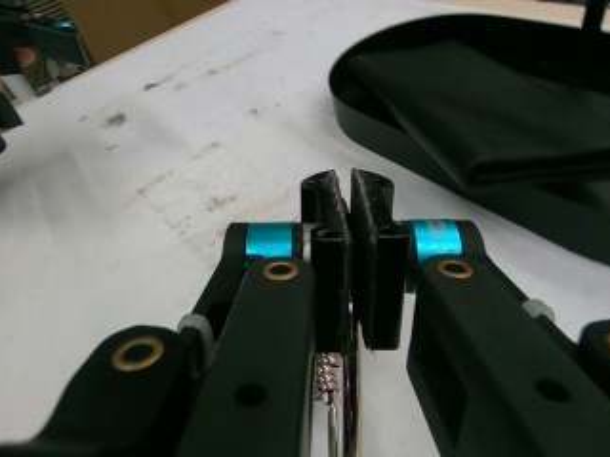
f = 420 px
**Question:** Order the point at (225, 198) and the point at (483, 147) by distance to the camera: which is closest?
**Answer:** point at (483, 147)

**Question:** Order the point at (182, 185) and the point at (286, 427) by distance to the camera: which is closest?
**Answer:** point at (286, 427)

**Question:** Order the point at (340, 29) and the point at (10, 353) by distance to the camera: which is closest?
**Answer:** point at (10, 353)

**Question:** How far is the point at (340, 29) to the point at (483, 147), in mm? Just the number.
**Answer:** 325

